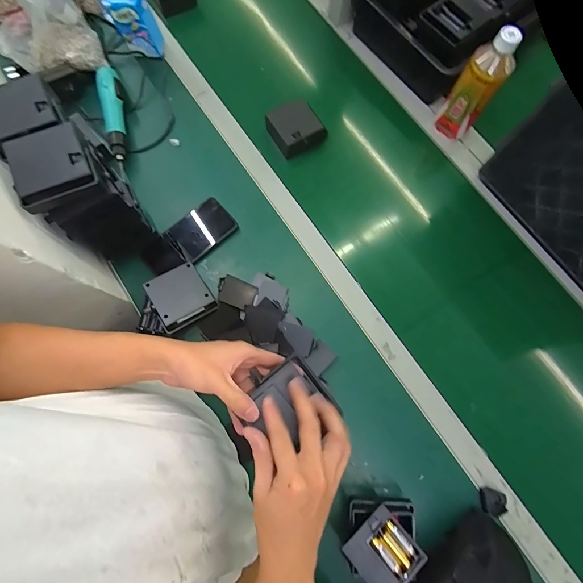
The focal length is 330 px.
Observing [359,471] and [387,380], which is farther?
[387,380]

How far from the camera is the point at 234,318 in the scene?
1.812ft

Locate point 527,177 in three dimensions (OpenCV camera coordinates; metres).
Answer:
(0.388, -0.188, 0.549)

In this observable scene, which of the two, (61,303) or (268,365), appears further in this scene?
(61,303)

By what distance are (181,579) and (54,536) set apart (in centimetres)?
12.2

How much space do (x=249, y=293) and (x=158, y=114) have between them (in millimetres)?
416

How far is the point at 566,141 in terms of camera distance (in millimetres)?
465

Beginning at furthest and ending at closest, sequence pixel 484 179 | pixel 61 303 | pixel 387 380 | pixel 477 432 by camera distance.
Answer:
pixel 477 432
pixel 484 179
pixel 387 380
pixel 61 303

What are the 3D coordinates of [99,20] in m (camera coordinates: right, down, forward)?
(-0.429, -0.606, 0.744)

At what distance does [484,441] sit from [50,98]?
162.4cm

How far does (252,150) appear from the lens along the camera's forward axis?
0.66m

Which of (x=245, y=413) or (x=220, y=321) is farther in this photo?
(x=220, y=321)

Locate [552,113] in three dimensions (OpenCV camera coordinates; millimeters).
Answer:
(356, -242, 455)

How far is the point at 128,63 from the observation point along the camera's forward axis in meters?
0.70

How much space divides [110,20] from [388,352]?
36.75 inches

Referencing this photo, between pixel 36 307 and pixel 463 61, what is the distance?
798mm

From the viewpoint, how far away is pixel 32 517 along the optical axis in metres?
0.20

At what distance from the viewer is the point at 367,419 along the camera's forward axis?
0.55m

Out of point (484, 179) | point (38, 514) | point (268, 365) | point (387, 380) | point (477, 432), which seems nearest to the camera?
point (38, 514)

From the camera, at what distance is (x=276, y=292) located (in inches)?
22.27

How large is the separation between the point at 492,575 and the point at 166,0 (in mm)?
1160

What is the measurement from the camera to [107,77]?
0.63 m

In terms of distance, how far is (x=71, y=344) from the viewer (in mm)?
338
